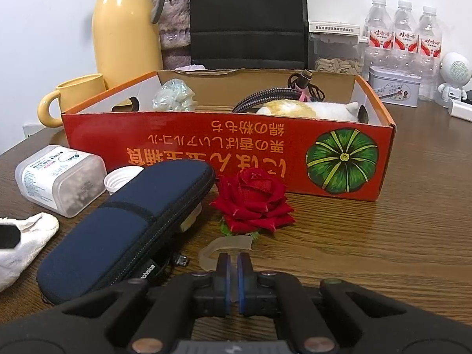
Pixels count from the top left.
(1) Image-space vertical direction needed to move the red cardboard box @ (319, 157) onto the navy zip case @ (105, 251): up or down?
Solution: Down.
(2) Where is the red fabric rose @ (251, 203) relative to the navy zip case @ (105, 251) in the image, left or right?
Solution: Right.
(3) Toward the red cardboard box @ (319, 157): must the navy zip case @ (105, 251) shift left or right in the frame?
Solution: Right.
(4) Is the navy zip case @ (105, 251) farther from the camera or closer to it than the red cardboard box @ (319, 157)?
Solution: Closer.
